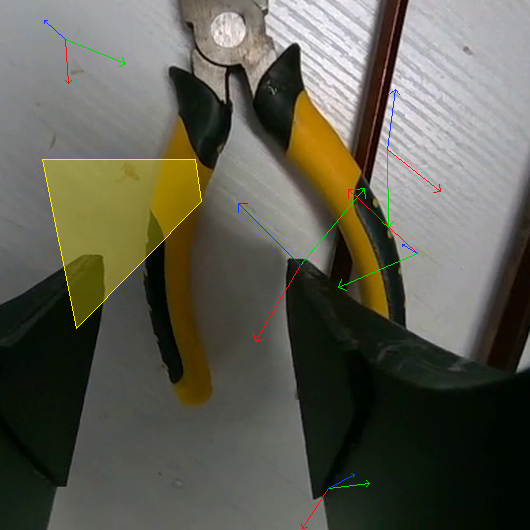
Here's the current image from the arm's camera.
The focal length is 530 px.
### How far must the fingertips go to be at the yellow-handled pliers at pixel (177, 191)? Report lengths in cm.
2.2 cm.

